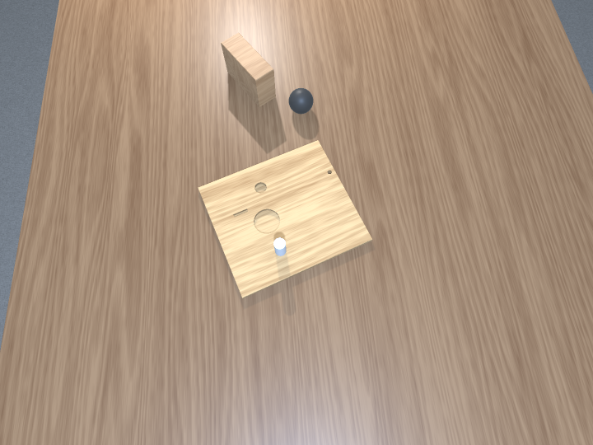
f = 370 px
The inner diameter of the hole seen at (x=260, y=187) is 2cm.
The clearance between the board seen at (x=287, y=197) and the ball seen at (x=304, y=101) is 6cm.
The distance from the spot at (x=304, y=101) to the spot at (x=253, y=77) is 9cm.
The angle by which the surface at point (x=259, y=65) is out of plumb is 90 deg.
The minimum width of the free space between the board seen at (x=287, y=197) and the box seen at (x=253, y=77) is 11cm.
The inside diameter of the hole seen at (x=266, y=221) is 4cm.
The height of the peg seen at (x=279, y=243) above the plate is 4cm.
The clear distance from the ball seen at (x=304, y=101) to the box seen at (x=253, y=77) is 3cm.
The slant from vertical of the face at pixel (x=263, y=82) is 0 deg.
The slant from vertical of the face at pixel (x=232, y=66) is 0 deg.
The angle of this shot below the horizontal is 70 deg.
